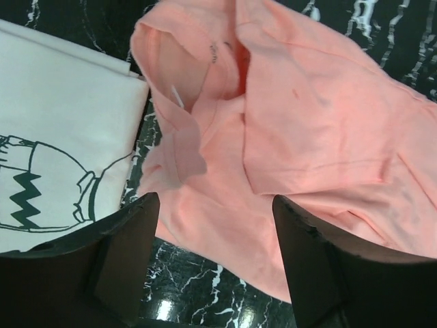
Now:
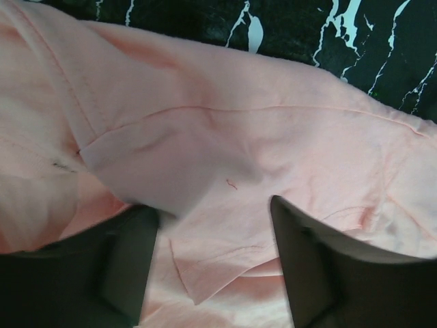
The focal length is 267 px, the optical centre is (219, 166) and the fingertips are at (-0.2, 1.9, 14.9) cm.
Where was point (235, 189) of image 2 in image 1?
[296, 98]
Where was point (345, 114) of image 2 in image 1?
[364, 71]
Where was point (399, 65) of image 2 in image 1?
[397, 55]
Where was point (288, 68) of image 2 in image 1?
[332, 31]
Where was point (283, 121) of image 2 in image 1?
[327, 61]
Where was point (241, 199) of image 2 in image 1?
[297, 112]
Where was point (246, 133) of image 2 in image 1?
[307, 65]
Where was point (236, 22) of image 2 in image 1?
[306, 7]
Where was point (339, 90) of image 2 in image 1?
[360, 53]
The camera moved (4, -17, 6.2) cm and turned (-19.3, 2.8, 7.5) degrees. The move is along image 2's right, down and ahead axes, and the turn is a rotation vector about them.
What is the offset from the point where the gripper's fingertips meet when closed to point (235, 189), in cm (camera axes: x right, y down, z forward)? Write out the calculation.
Same point in image 1: (296, 98)
Lens distortion: small
Without the rotation = (296, 98) rotated by (19.3, -2.8, -7.5) degrees = (276, -20)
Shift in y = -20 − 189 = -209 px
Pixels from centre = -20 − 166 = -186 px
Depth = (focal length × move down − pixels from centre × move ahead) / shift = (267 × (-17) − (-186) × 6.2) / (-209) = (-4539 − (-1153.2)) / (-209) = -3385.8 / (-209) = 16.2 cm
Right of the camera = (x − centre x) × depth / focal length = (235 − 219) × 16.2 / 267 = 1.0 cm
Down from the camera = (y − centre y) × depth / focal length = (189 − 166) × 16.2 / 267 = 1.4 cm
From the fingertips = (right, down, depth) − fingertips = (1.0, 1.4, 16.2) − (-0.2, 1.9, 14.9) = (1.2, -0.5, 1.3) cm
If I closed now, would that point be between the fingertips? maybe
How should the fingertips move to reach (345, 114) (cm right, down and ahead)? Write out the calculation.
Same point in image 1: (364, 71)
Lens distortion: small
Without the rotation = (364, 71) rotated by (19.3, -2.8, -7.5) degrees = (355, -67)
Shift in y = -67 − 114 = -181 px
Pixels from centre = -67 − 166 = -233 px
Depth = (focal length × move down − pixels from centre × move ahead) / shift = (267 × (-17) − (-233) × 6.2) / (-181) = (-4539 − (-1444.6)) / (-181) = -3094.4 / (-181) = 17.1 cm
Right of the camera = (x − centre x) × depth / focal length = (345 − 219) × 17.1 / 267 = 8.1 cm
Down from the camera = (y − centre y) × depth / focal length = (114 − 166) × 17.1 / 267 = -3.3 cm
From the fingertips = (right, down, depth) − fingertips = (8.1, -3.3, 17.1) − (-0.2, 1.9, 14.9) = (8.3, -5.2, 2.2) cm
If I closed now, would that point be between the fingertips? no
